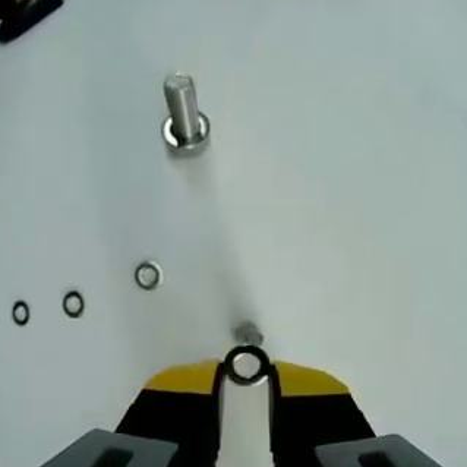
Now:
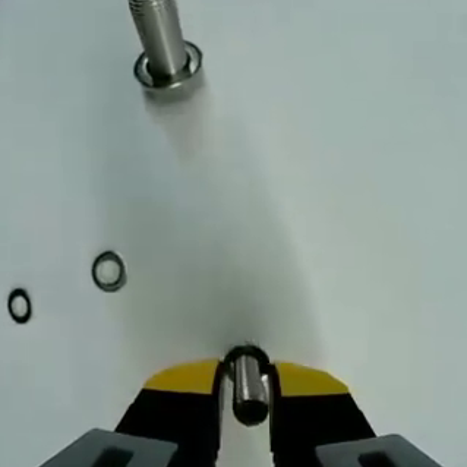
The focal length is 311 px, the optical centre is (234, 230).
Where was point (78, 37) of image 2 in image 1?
[107, 96]
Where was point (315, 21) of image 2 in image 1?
[291, 87]
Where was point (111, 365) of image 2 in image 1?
[149, 344]
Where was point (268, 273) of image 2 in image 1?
[259, 274]
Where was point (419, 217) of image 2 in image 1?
[366, 233]
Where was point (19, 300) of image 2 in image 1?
[73, 299]
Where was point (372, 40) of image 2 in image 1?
[334, 100]
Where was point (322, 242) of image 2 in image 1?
[295, 252]
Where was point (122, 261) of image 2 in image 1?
[157, 269]
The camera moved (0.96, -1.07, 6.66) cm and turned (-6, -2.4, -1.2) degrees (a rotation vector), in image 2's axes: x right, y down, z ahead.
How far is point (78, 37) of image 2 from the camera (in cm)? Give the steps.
Same point in image 1: (107, 96)
Lens distortion: too large to triangulate
Depth by eye ~ 17.0 cm
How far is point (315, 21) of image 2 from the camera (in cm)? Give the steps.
Same point in image 1: (291, 87)
Lens distortion: too large to triangulate
Depth by eye ~ 16.8 cm
